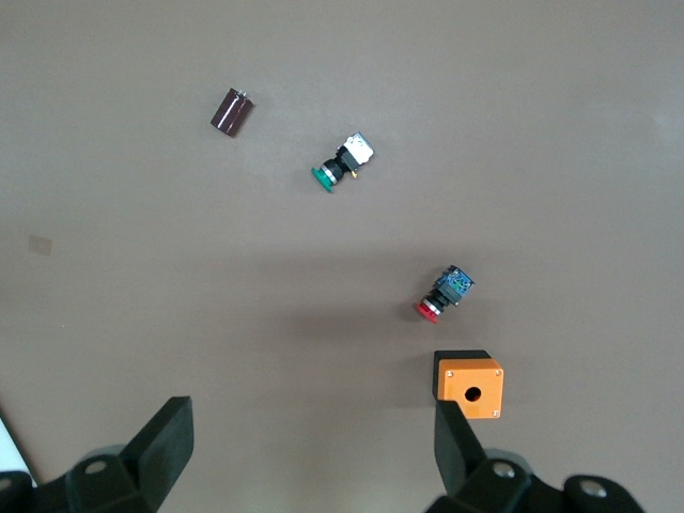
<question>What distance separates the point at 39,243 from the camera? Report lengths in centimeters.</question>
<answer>55.3 centimeters.</answer>
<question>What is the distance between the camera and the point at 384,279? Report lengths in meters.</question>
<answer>0.573 meters.</answer>
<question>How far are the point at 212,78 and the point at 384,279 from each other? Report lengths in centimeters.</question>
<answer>34.3 centimeters.</answer>
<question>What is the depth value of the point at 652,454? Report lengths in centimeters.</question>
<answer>63.1 centimeters.</answer>
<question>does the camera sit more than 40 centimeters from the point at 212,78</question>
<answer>Yes.</answer>
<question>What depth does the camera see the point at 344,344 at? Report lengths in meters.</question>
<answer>0.589 meters.</answer>
